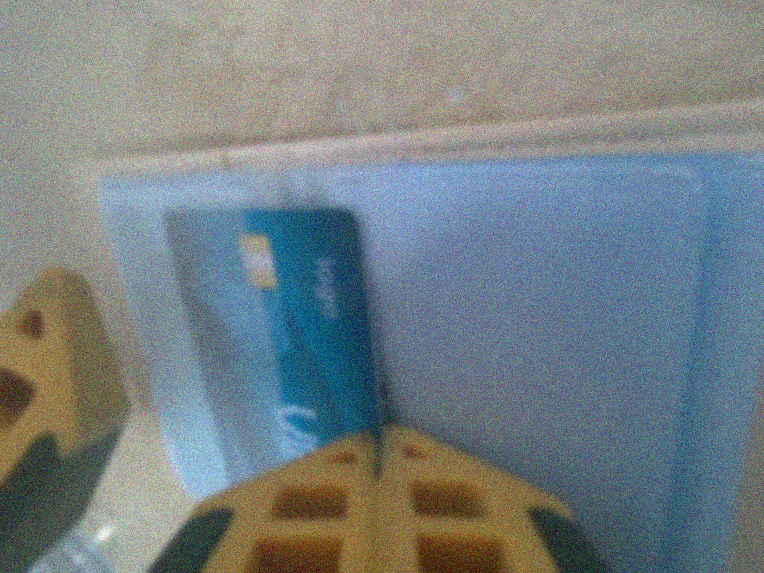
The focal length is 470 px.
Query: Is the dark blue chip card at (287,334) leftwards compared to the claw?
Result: Yes.
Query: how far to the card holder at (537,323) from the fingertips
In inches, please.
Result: Roughly 1.7 in.
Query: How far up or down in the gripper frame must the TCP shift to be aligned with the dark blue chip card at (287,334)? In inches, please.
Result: 0.6 in up.
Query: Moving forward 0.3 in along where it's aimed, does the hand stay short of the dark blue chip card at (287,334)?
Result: Yes.
